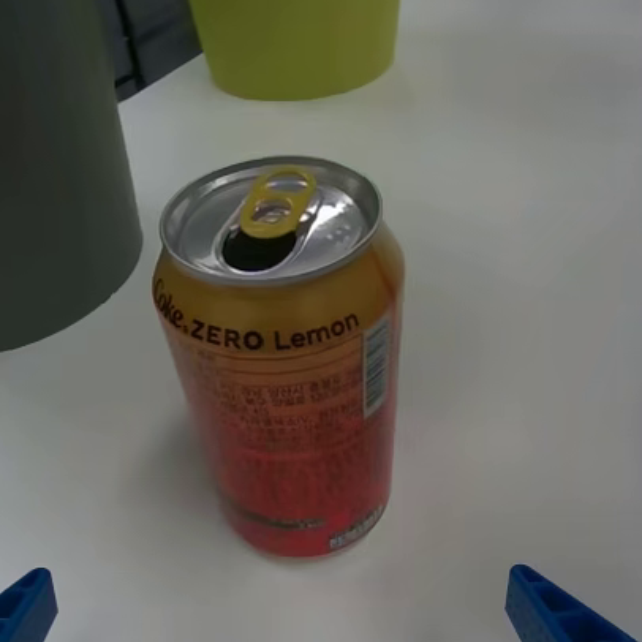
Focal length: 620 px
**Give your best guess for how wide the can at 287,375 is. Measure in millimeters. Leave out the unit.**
61

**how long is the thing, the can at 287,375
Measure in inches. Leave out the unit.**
5.0

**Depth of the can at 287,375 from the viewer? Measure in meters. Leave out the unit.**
0.149

